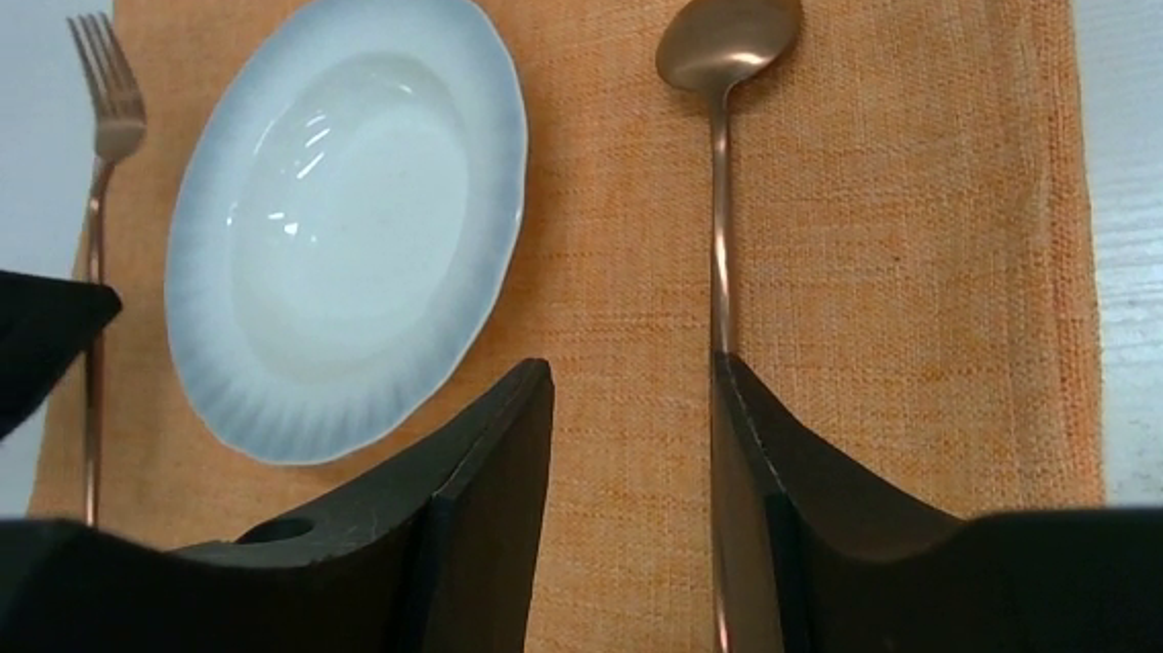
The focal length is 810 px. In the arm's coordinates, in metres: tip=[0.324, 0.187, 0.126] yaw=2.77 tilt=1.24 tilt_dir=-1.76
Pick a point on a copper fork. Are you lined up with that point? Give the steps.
Copper fork: pixel (115, 91)
Where the gripper would land, going straight down: (801, 428)
Offset right in the picture: about -0.355 m
Offset up in the picture: about 0.198 m
Picture right, in the arm's axes = (cos(yaw), sin(yaw)) = (cos(2.77), sin(2.77)) = (-0.932, 0.363)
Picture up, in the arm's axes = (-sin(yaw), cos(yaw)) = (-0.363, -0.932)
Move = offset right * picture right + offset up * picture up = -0.355 * (-0.932, 0.363) + 0.198 * (-0.363, -0.932) = (0.259, -0.313) m
Target = tip + move = (0.324, 0.187) + (0.259, -0.313) = (0.583, -0.126) m
Distance to move = sqrt(0.259^2 + (-0.313)^2) = 0.406 m
Lined up (within 0.02 m)? 0.406 >= 0.02, so no
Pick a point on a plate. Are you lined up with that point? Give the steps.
Plate: pixel (349, 213)
Where the gripper would land, going straight down: (801, 428)
Offset right in the picture: about -0.173 m
Offset up in the picture: about 0.094 m
Picture right, in the arm's axes = (cos(yaw), sin(yaw)) = (cos(2.77), sin(2.77)) = (-0.932, 0.363)
Picture up, in the arm's axes = (-sin(yaw), cos(yaw)) = (-0.363, -0.932)
Move = offset right * picture right + offset up * picture up = -0.173 * (-0.932, 0.363) + 0.094 * (-0.363, -0.932) = (0.127, -0.150) m
Target = tip + move = (0.324, 0.187) + (0.127, -0.150) = (0.451, 0.037) m
Distance to move = sqrt(0.127^2 + (-0.150)^2) = 0.197 m
Lined up (within 0.02 m)? 0.197 >= 0.02, so no
